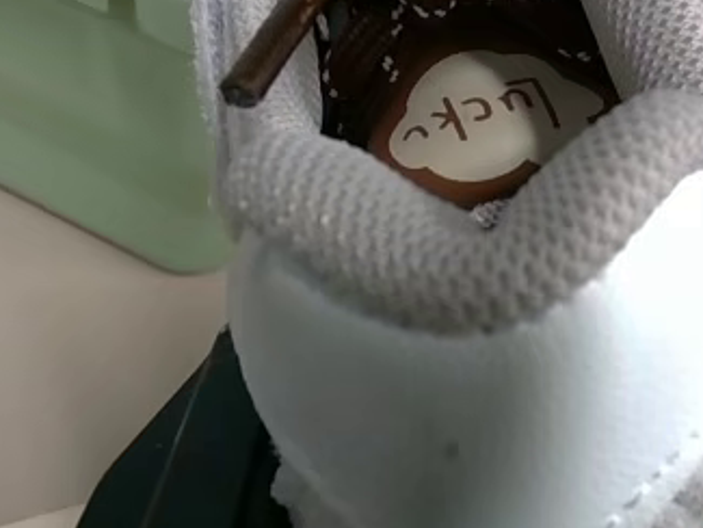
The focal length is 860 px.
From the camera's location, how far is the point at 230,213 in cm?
6.2

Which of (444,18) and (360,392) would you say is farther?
(444,18)

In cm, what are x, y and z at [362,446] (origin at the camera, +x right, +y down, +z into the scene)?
(0.1, 1.3, 6.0)

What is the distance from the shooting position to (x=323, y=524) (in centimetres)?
6.6

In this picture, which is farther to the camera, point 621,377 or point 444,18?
point 444,18

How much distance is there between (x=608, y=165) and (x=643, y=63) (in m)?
0.013

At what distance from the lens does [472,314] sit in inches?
2.09

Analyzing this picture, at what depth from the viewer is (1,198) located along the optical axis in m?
0.366

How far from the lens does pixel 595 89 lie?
78 mm

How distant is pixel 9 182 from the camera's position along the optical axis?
1.137 feet

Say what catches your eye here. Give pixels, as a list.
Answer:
- dangling lace (297,11)

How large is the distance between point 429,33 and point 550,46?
0.037 feet

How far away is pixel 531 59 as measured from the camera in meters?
0.079

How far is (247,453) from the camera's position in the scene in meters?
0.067

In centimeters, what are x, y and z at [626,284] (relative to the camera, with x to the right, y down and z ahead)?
(1.7, 0.1, 5.3)

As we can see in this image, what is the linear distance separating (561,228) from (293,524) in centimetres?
3.3
